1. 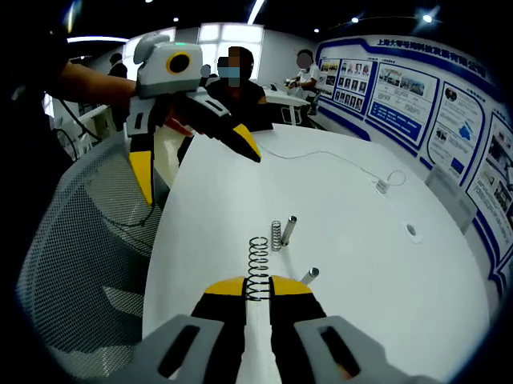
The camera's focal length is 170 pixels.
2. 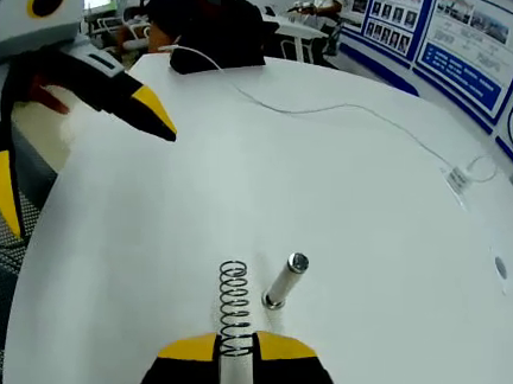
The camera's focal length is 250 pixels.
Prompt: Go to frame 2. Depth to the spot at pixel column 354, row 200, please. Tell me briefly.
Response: That's 10.3 inches.

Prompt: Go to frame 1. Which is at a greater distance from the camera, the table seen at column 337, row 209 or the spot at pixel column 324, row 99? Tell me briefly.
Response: Farther: the spot at pixel column 324, row 99

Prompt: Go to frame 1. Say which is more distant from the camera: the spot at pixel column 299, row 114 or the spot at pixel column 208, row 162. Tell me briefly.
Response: The more distant is the spot at pixel column 299, row 114.

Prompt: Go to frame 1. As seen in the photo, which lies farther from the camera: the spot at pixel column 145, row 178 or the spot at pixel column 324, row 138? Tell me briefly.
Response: Looks like the spot at pixel column 324, row 138.

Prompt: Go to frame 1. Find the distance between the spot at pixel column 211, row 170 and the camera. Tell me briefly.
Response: It's about 15.8 inches away.

